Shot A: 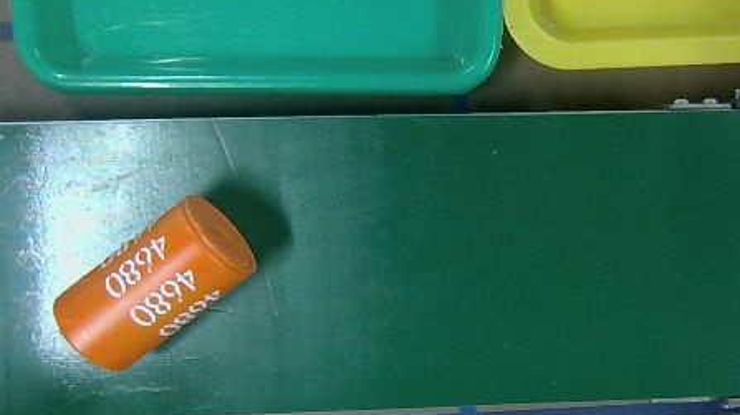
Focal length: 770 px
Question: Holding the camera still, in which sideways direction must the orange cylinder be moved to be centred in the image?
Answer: right

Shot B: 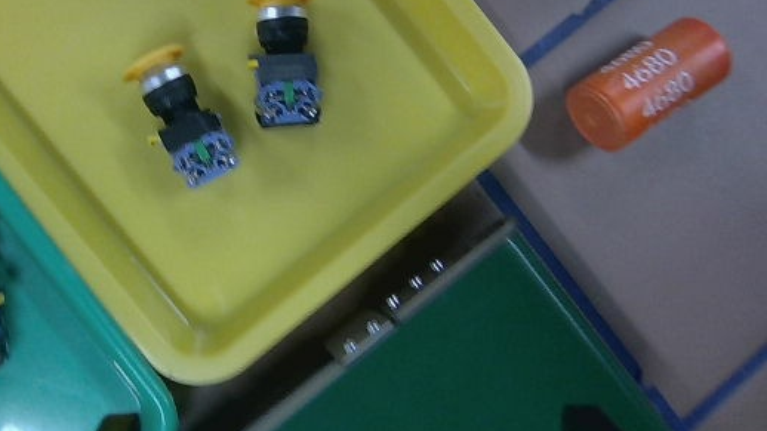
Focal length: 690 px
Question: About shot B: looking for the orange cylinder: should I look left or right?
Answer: right

